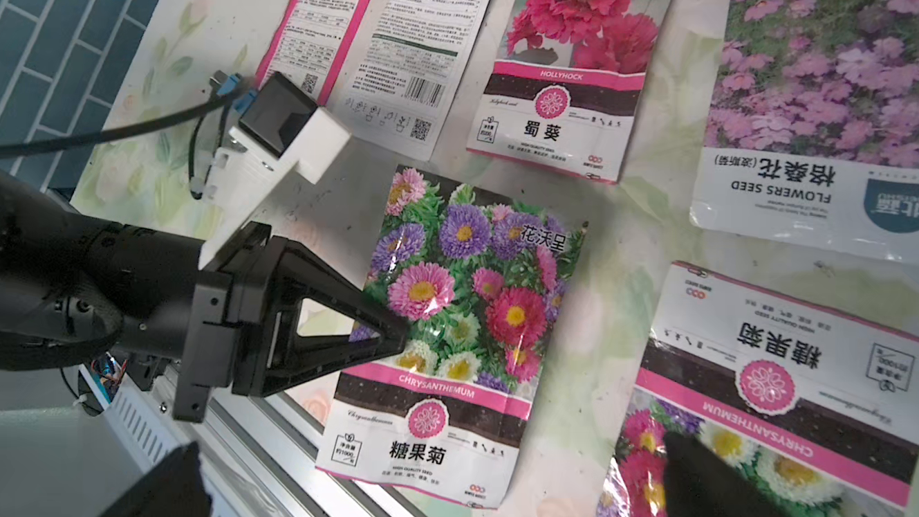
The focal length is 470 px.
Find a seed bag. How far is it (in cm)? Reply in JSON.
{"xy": [472, 265], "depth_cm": 24.7}
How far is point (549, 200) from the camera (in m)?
0.312
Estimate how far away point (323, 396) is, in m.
0.363
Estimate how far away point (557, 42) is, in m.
0.339
